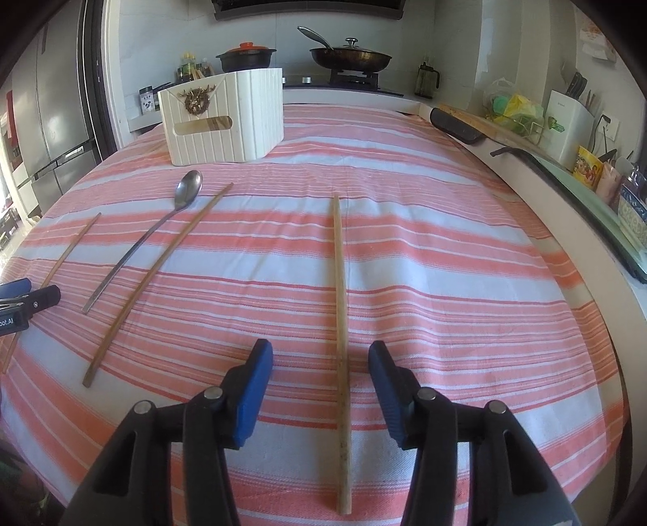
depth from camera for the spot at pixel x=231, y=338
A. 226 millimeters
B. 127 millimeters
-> B
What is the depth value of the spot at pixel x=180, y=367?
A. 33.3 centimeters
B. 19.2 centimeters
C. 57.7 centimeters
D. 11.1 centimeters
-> D
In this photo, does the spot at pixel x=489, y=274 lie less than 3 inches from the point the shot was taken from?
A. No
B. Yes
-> A
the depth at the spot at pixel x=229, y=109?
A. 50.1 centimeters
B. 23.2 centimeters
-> B
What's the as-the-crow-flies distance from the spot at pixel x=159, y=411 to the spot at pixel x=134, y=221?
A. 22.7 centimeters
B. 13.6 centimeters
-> A
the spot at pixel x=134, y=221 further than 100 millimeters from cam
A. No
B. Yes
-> B
